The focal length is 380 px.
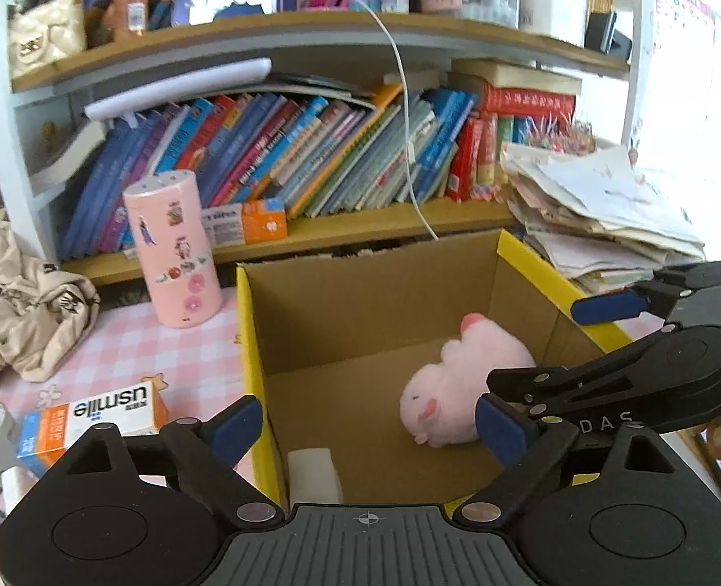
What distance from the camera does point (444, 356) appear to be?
0.935ft

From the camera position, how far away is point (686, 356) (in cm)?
10.3

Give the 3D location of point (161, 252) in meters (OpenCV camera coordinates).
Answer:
(-0.203, -0.043, 0.355)

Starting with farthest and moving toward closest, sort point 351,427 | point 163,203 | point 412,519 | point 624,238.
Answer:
1. point 624,238
2. point 163,203
3. point 351,427
4. point 412,519

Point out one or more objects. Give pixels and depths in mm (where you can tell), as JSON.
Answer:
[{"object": "white sponge block", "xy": [314, 476], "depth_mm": 221}, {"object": "beige garment", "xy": [14, 306]}, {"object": "pink cylinder", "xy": [173, 253], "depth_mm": 361}, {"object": "pink plush toy", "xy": [459, 389], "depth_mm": 258}]

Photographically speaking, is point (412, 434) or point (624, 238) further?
point (624, 238)

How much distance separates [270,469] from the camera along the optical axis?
15.9 centimetres

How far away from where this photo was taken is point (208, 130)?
450mm

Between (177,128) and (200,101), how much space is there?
0.05 metres

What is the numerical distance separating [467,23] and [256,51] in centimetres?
30.1

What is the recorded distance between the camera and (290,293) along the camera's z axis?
12.12 inches

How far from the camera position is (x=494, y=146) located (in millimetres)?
585

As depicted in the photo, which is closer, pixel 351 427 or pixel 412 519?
pixel 412 519

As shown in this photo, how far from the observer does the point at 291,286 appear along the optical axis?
30.4 cm

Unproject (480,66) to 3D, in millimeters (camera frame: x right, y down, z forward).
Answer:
(191, -370, 524)

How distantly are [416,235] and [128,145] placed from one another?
1.416 feet

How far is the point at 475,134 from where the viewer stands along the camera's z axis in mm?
543

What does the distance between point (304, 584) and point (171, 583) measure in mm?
20
